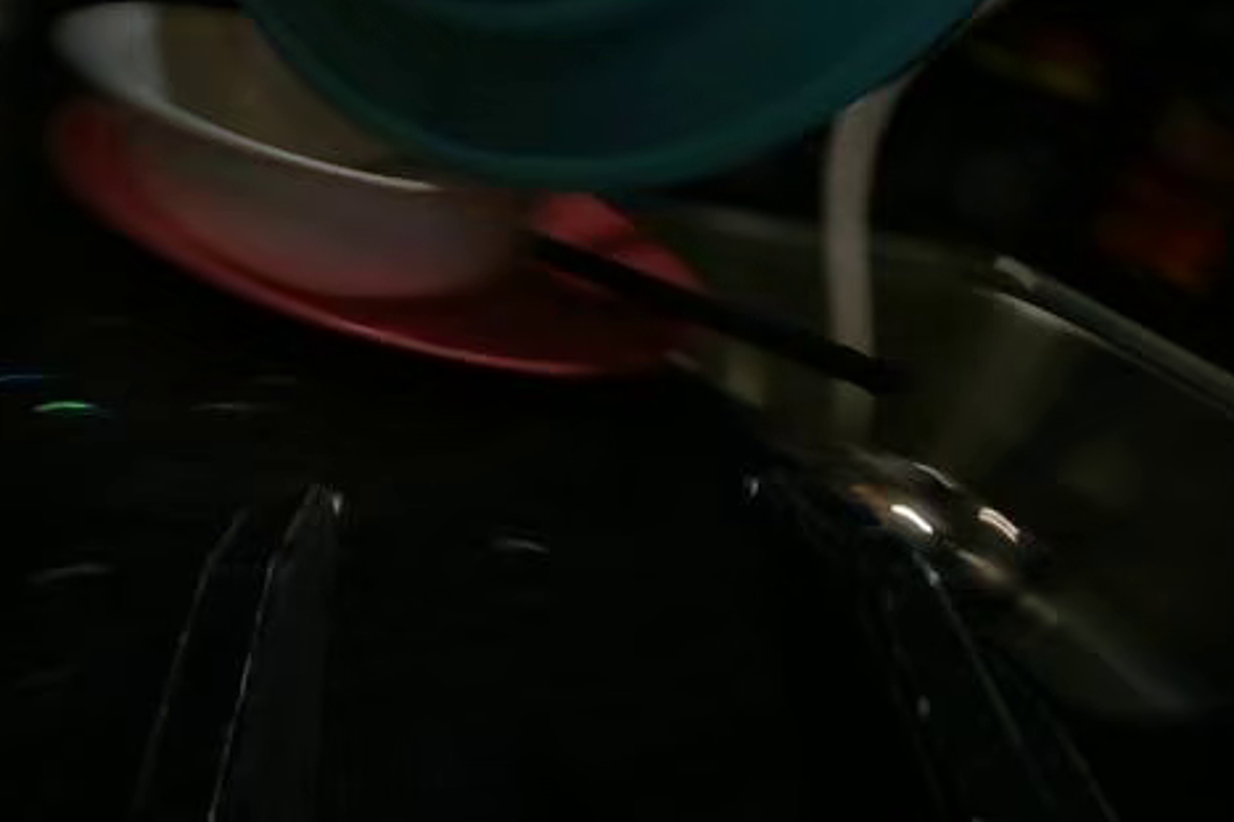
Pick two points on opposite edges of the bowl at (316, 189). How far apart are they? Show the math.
Actual span ~ 14.0 cm
Endpoints: (61, 24), (467, 288)
Span in the image = sqrt((467 - 61)**2 + (288 - 24)**2) = 484 px
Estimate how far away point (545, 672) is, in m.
0.21
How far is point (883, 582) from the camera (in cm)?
8.3
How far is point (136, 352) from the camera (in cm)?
26.0
